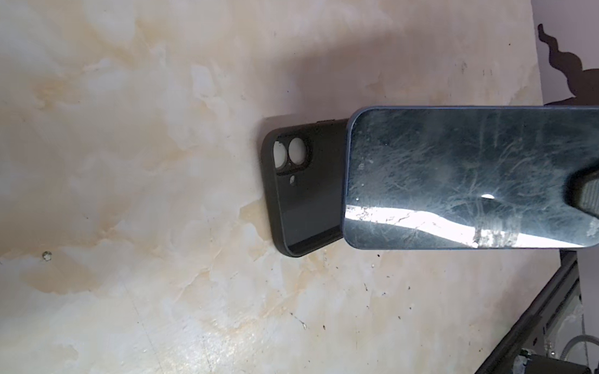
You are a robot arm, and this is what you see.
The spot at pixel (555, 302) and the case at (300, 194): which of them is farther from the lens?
the spot at pixel (555, 302)

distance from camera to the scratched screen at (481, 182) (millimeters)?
201 mm

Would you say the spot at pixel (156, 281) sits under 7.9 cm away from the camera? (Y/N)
N

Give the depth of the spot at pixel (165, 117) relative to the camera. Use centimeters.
17.8 cm

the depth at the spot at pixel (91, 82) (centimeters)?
15.5 cm

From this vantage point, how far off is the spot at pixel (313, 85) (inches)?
10.0 in

